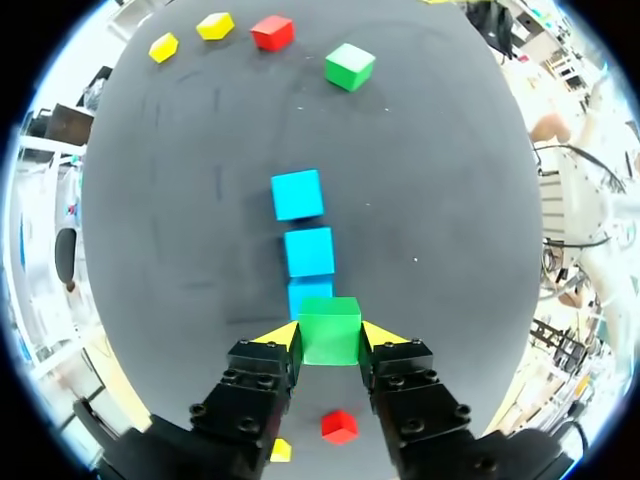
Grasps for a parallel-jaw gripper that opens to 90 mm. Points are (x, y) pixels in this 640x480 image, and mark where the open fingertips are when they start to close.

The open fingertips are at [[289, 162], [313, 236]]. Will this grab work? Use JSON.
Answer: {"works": false, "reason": "blocked"}

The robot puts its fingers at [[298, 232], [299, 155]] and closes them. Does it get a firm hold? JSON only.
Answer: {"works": false, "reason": "blocked"}

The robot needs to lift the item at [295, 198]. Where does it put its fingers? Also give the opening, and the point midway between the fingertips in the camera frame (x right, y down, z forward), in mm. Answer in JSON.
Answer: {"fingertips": [[266, 205], [335, 193]], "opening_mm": 53, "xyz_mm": [-22, -34, 154]}

